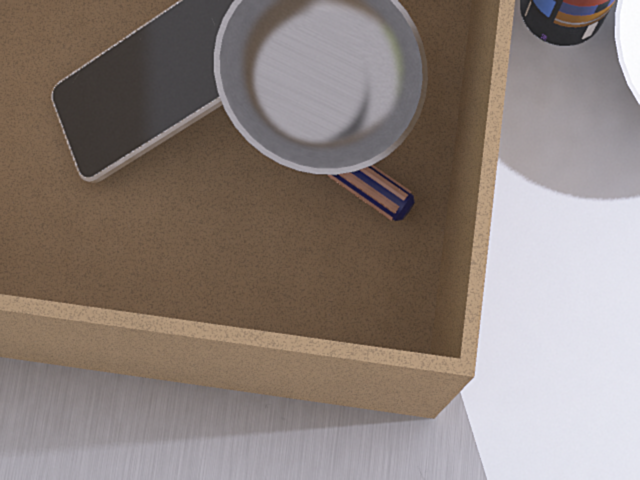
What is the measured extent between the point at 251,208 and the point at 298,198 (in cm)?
2.9

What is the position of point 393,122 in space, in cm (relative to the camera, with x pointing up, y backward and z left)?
(6.4, -62.1, -4.0)

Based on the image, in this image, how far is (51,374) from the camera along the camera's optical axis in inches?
25.87

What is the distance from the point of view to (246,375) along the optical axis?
0.586 meters

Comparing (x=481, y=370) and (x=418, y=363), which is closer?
(x=418, y=363)

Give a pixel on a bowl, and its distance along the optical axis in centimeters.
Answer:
(321,79), 63.0 centimeters

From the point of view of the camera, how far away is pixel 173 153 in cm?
68.8

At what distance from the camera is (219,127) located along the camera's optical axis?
2.273ft

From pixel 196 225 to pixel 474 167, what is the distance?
7.83 inches

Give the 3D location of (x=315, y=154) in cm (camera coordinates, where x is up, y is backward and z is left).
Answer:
(4.6, -61.5, 0.2)

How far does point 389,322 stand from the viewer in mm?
663

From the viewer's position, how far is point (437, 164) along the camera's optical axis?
0.687 metres

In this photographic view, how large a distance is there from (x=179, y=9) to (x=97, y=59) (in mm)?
60

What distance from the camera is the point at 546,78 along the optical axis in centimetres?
70.5

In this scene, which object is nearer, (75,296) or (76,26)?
(75,296)

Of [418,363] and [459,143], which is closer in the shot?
[418,363]

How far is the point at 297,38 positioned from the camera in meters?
0.630

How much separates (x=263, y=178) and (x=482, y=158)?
0.202m
